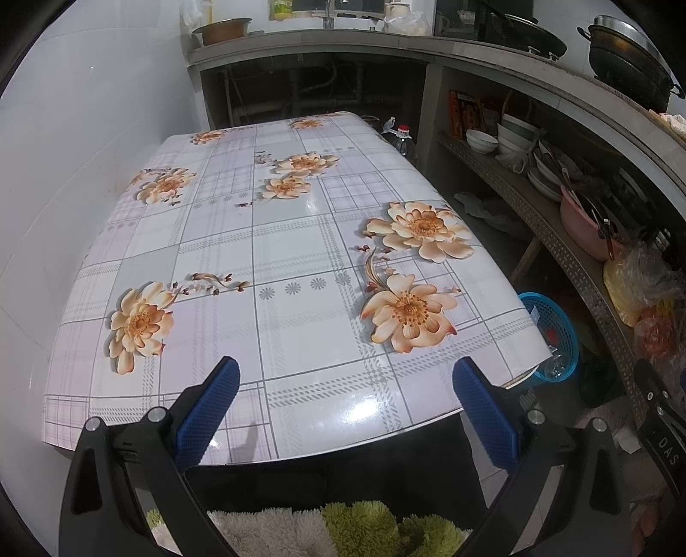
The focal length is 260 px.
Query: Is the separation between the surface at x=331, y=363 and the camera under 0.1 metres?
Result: No
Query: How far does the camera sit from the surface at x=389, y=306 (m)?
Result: 0.236 metres
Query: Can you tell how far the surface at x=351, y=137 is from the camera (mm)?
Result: 503 millimetres
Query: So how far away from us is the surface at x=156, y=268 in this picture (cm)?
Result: 26.2 centimetres
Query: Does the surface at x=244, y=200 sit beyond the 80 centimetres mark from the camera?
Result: No
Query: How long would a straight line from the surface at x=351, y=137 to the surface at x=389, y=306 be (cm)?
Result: 43.4 centimetres
